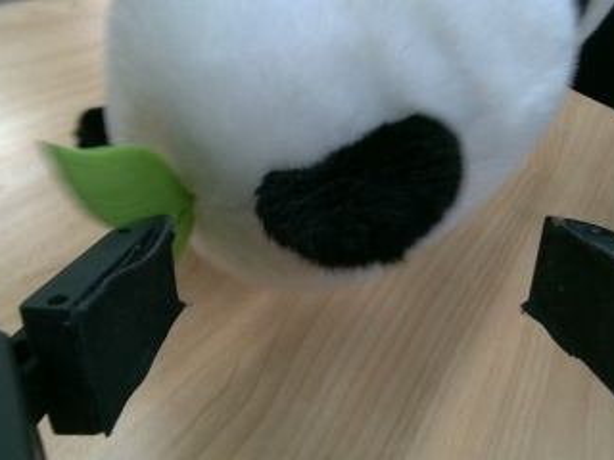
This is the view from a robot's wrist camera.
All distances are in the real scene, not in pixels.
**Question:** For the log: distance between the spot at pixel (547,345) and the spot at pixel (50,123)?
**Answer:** 12.1 in

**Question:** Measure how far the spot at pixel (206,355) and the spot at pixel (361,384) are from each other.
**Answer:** 2.7 in

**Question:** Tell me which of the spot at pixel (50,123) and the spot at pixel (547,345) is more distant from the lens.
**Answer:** the spot at pixel (50,123)

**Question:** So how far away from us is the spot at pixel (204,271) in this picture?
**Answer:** 7.9 in

